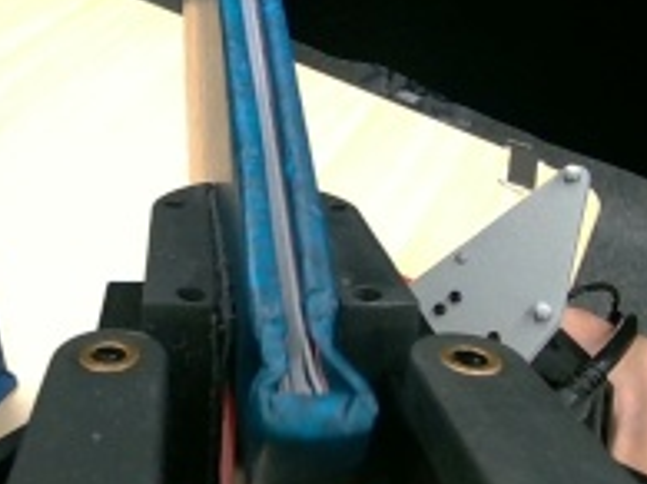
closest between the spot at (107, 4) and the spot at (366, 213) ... The spot at (366, 213)
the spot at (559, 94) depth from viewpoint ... 139 centimeters
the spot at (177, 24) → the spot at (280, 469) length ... 63 centimeters
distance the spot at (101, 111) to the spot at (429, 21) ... 98 centimeters
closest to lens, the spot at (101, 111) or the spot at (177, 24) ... The spot at (101, 111)
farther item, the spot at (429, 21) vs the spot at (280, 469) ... The spot at (429, 21)
